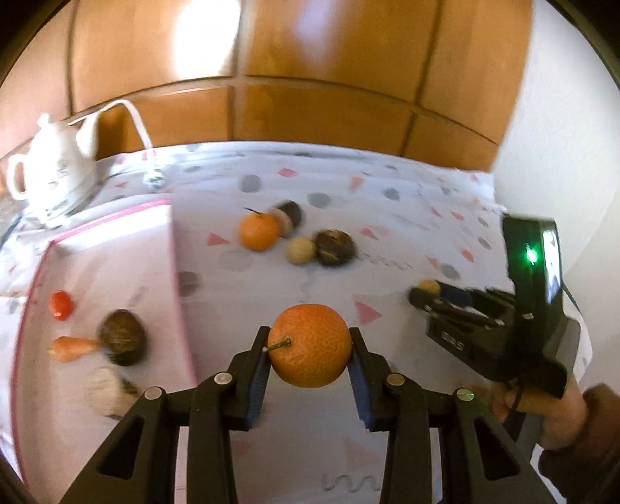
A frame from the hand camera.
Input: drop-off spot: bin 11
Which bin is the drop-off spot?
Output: Bin 11
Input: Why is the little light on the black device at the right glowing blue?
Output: It's glowing green, not blue
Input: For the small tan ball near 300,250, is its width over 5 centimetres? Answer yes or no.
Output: no
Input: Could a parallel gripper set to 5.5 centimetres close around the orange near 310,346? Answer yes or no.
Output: yes
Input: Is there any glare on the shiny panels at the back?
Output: Yes, a bright patch upper left
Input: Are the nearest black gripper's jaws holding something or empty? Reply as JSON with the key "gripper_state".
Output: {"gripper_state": "holding something"}
